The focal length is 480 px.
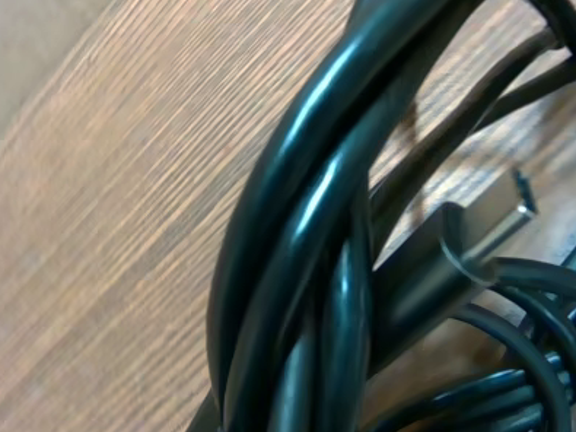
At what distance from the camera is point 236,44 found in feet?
0.698

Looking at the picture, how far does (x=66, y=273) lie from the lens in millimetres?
214

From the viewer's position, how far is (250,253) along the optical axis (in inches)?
2.18

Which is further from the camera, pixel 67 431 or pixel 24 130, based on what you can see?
pixel 24 130

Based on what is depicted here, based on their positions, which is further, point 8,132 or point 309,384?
point 8,132

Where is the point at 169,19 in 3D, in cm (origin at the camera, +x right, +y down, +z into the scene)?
(-6.2, -10.2, 24.6)

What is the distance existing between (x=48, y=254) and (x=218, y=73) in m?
0.117

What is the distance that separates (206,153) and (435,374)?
0.401 feet

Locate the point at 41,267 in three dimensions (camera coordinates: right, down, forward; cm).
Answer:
(-11.7, 2.5, 22.4)

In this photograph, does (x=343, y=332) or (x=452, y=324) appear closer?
(x=343, y=332)

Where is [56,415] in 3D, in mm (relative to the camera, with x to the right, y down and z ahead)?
(-92, 79, 185)

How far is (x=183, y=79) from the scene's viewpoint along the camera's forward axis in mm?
223

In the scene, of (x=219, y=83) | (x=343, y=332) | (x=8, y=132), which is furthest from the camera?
(x=8, y=132)

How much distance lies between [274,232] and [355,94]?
0.018m

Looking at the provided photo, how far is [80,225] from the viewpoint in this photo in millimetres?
221

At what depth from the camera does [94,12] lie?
28.0 cm

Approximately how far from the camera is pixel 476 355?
0.405ft

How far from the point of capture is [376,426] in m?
0.112

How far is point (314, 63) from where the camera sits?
0.611 feet

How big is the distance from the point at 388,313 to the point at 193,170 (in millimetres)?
149

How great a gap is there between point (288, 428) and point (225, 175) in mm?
140

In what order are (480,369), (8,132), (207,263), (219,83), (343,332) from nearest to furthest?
(343,332) < (480,369) < (207,263) < (219,83) < (8,132)

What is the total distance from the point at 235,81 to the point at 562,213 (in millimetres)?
137
